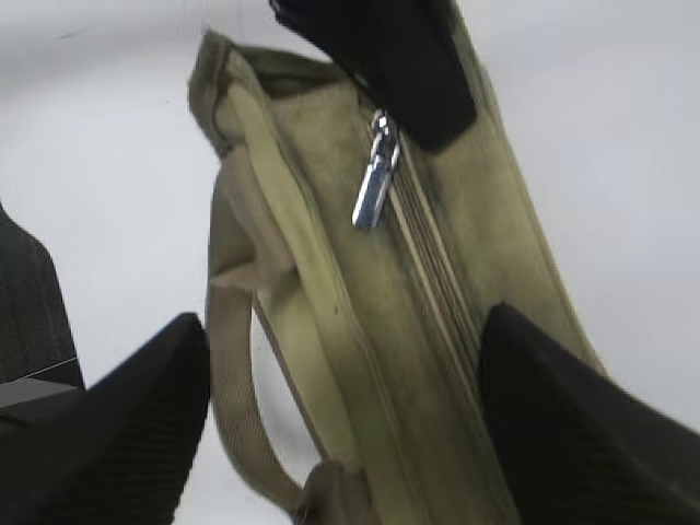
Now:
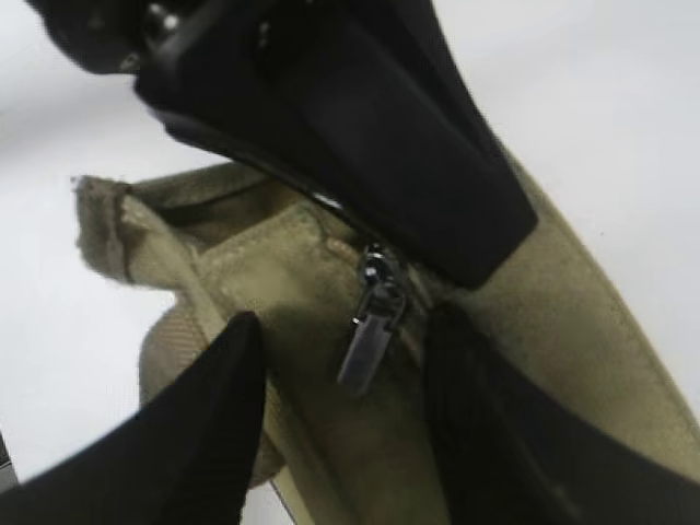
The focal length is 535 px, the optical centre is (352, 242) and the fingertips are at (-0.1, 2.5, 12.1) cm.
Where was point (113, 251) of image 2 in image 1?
[209, 94]
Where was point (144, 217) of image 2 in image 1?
[241, 66]
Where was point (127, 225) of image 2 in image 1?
[226, 72]
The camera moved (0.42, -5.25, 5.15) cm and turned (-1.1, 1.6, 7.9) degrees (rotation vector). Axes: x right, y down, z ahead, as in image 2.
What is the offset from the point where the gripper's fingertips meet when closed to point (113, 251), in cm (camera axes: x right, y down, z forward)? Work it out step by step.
Match in image 1: (209, 94)
Lens distortion: small
Without the rotation = (209, 94) rotated by (1.1, -1.6, -7.9) degrees = (172, 104)
Shift in y = 104 - 251 = -147 px
Pixels from centre = 104 - 242 = -138 px
Depth = (focal length × move down - pixels from centre × move ahead) / shift = (535 × (-5.25) - (-138) × 5.15) / (-147) = (-2808.75 - (-710.7)) / (-147) = -2098.05 / (-147) = 14.3 cm
Right of the camera = (x - centre x) × depth / focal length = (113 - 352) × 14.3 / 535 = -6.4 cm
Down from the camera = (y - centre y) × depth / focal length = (251 - 242) × 14.3 / 535 = 0.2 cm
From the fingertips = (right, down, depth) - fingertips = (-6.4, 0.2, 14.3) - (-0.1, 2.5, 12.1) = (-6.3, -2.3, 2.2) cm
Would the fingertips close on that exact spot? no
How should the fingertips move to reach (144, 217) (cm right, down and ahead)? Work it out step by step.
Match in image 1: (241, 66)
Lens distortion: small
Without the rotation = (241, 66) rotated by (1.1, -1.6, -7.9) degrees = (200, 72)
Shift in y = 72 - 217 = -145 px
Pixels from centre = 72 - 242 = -170 px
Depth = (focal length × move down - pixels from centre × move ahead) / shift = (535 × (-5.25) - (-170) × 5.15) / (-145) = (-2808.75 - (-875.5)) / (-145) = -1933.25 / (-145) = 13.3 cm
Right of the camera = (x - centre x) × depth / focal length = (144 - 352) × 13.3 / 535 = -5.2 cm
Down from the camera = (y - centre y) × depth / focal length = (217 - 242) × 13.3 / 535 = -0.6 cm
From the fingertips = (right, down, depth) - fingertips = (-5.2, -0.6, 13.3) - (-0.1, 2.5, 12.1) = (-5.1, -3.1, 1.2) cm
Would the fingertips close on that exact spot? no
